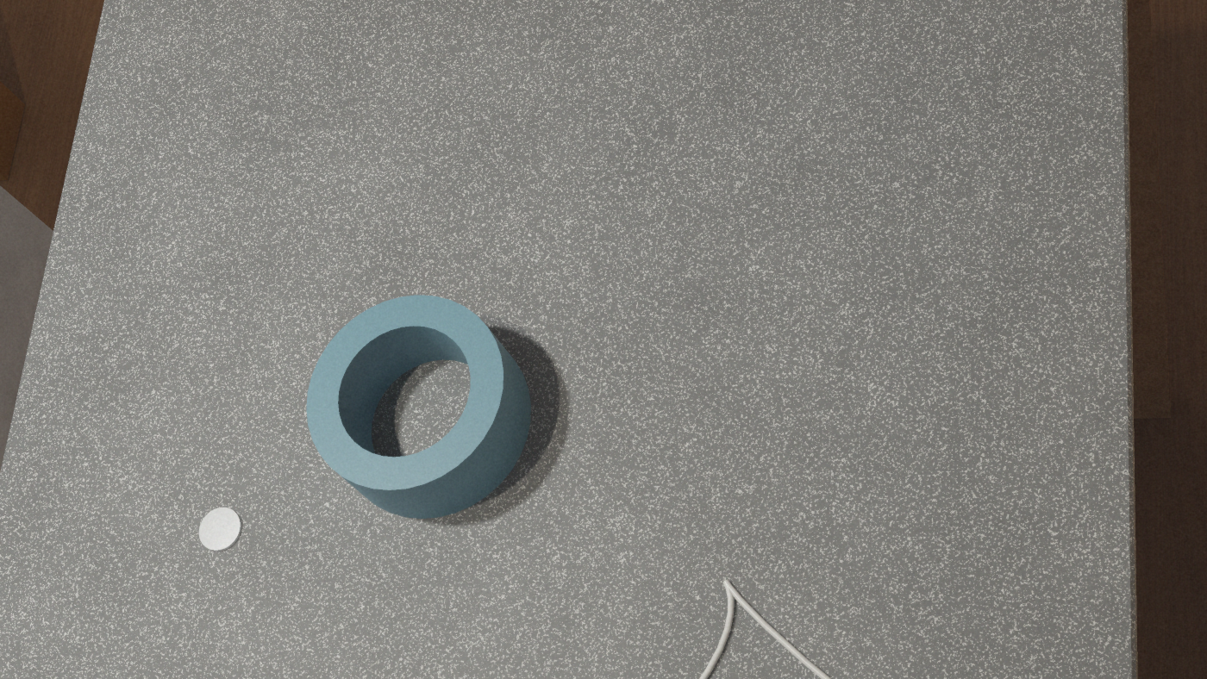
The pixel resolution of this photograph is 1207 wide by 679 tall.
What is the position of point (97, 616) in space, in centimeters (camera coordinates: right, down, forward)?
(-28.5, 15.6, 110.7)

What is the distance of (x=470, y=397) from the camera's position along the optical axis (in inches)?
41.04

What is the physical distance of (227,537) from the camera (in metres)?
1.102

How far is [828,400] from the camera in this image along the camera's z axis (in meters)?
1.038

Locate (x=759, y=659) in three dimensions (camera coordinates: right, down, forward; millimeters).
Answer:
(79, 162, 992)

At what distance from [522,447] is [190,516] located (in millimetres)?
200

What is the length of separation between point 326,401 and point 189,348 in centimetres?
13.9

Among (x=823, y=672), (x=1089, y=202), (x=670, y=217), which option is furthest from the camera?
(x=670, y=217)

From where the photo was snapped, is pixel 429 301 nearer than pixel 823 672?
No

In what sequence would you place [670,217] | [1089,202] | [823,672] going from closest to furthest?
[823,672]
[1089,202]
[670,217]

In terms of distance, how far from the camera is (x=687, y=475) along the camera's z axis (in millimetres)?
1043

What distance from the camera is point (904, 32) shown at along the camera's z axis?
3.657ft

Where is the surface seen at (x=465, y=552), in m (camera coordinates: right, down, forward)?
(-0.074, 0.115, 1.060)

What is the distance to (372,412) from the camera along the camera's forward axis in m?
1.107

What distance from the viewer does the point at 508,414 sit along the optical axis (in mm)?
1048

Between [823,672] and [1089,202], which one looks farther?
[1089,202]

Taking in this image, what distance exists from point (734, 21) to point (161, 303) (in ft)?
1.252

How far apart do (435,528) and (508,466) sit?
52 millimetres

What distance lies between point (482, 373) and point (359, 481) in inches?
3.40

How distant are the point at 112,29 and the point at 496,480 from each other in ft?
1.438

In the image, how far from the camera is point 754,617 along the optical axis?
998 mm

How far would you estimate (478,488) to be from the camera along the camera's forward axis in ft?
3.473

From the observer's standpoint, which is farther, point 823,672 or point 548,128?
point 548,128
